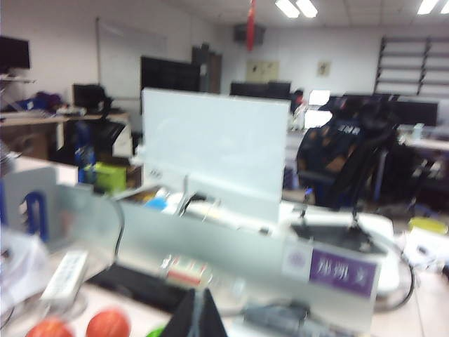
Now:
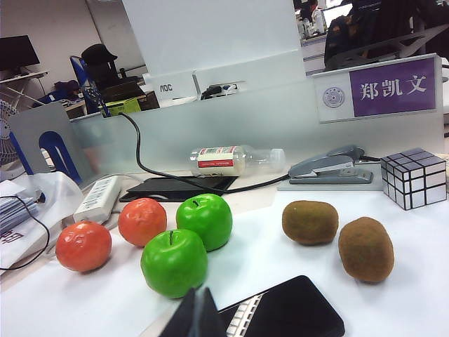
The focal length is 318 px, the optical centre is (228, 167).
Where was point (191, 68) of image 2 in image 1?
[184, 171]
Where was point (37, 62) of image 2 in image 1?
[28, 67]
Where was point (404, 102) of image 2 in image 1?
[348, 285]
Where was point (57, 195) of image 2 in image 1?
[29, 266]
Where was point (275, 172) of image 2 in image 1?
[234, 298]
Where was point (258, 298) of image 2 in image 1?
out of view
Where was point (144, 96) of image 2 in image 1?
[133, 169]
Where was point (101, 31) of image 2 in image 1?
[101, 58]
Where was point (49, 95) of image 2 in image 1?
[28, 101]
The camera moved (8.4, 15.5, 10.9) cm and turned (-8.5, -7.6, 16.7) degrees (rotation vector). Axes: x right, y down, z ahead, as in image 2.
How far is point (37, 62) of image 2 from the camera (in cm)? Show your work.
Same point in image 1: (28, 67)
Lens distortion: small
Without the rotation = (28, 67) rotated by (8.5, 7.6, -16.7) degrees = (50, 78)
Parallax in y = 78 - 62 = 16 px
Pixels from centre = 78 - 167 = -89 px
Depth = (focal length * move down - pixels from centre * move ahead) / parallax = (318 * 15.5 - (-89) * 10.9) / 16 = (4929 - (-970.1)) / 16 = 5899.1 / 16 = 368.7 cm
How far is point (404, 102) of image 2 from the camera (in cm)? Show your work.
Same point in image 1: (348, 285)
Lens distortion: small
Without the rotation = (348, 285) rotated by (8.5, 7.6, -16.7) degrees = (417, 194)
Parallax in y = 194 - 102 = 92 px
Pixels from centre = 194 - 167 = 27 px
Depth = (focal length * move down - pixels from centre * move ahead) / parallax = (318 * 15.5 - 27 * 10.9) / 92 = (4929 - 294.3) / 92 = 4634.7 / 92 = 50.4 cm
